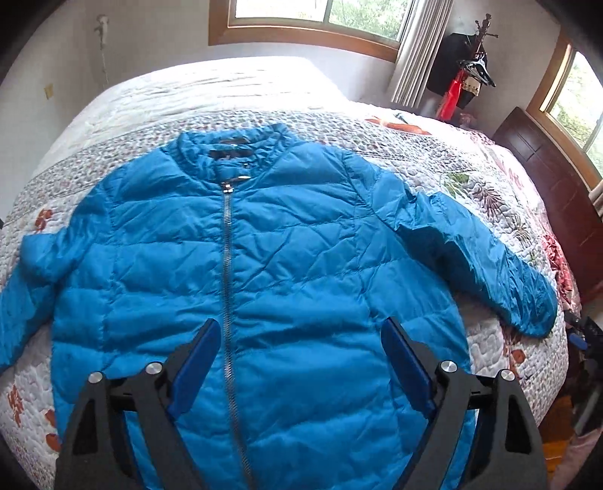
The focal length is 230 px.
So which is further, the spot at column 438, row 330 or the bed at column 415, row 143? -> bed at column 415, row 143
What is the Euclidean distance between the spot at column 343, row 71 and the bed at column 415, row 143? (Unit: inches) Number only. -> 58.0
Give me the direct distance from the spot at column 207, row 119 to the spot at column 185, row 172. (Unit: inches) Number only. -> 7.3
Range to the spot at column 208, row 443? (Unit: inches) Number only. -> 4.8
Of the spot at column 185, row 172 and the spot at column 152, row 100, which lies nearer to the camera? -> spot at column 185, row 172
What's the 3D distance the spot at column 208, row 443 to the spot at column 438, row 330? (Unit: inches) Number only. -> 8.8
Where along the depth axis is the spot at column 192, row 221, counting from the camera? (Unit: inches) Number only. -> 9.3
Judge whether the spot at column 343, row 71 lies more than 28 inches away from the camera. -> Yes
